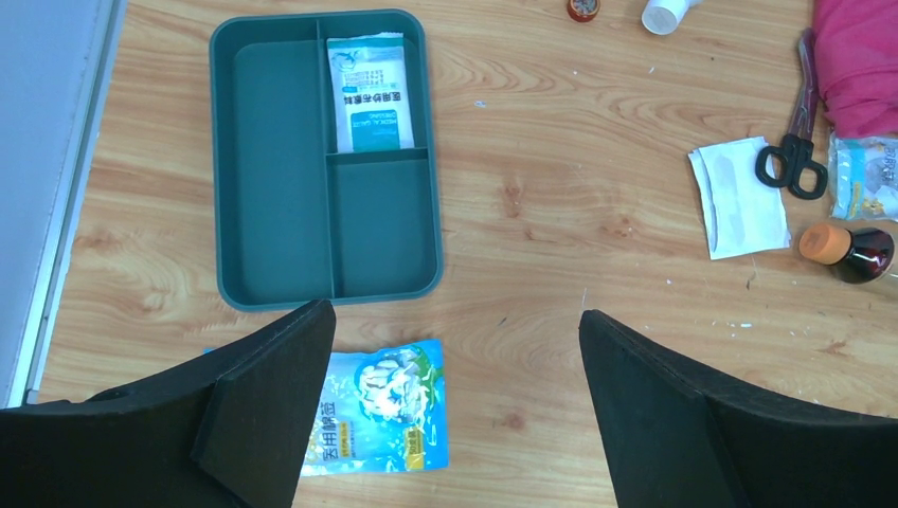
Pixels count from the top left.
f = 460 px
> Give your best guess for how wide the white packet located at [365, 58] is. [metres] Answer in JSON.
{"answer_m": 0.057}
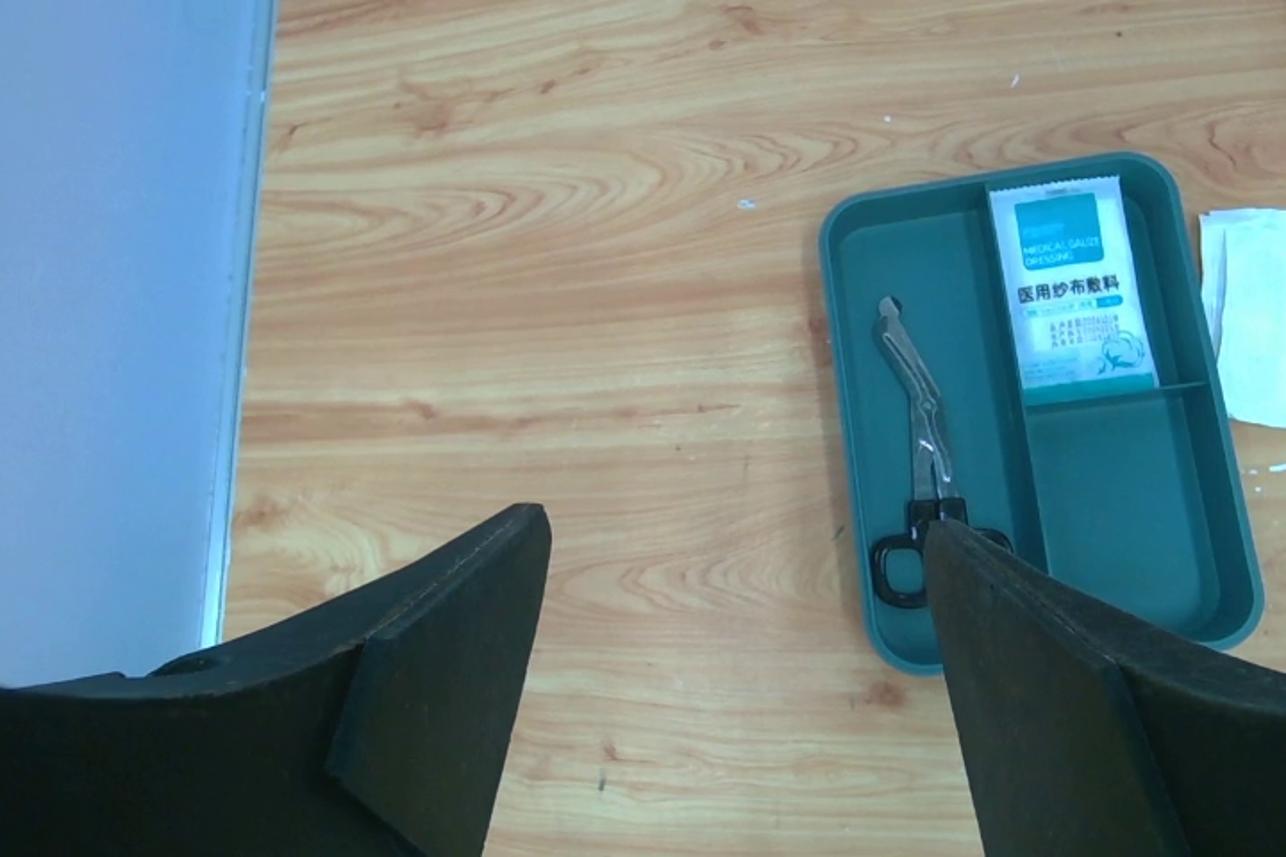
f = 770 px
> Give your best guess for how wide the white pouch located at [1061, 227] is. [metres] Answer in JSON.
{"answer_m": 0.057}
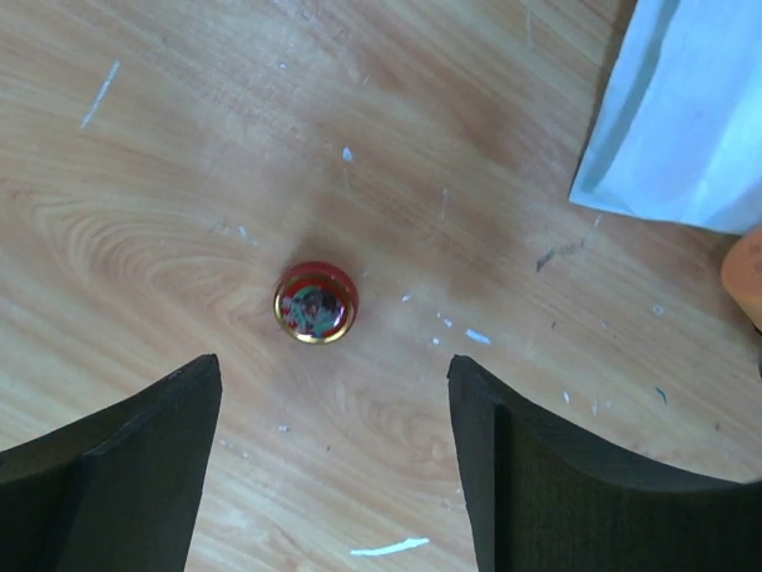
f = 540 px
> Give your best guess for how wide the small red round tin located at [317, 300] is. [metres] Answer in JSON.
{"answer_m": 0.026}
